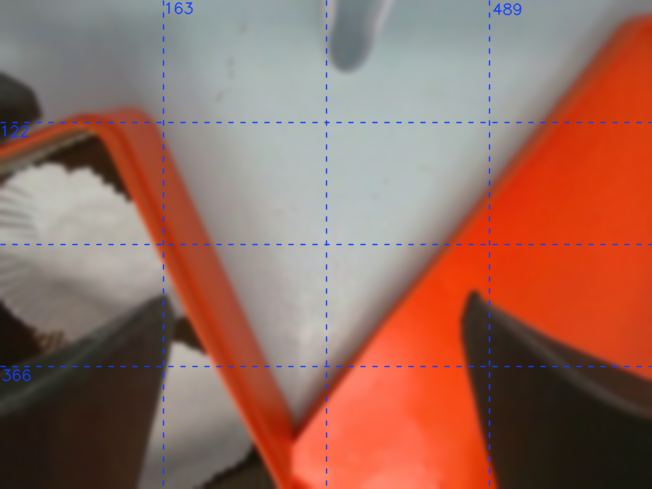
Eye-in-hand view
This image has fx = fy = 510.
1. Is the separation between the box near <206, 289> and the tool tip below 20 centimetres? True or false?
True
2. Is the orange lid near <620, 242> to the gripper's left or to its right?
Right
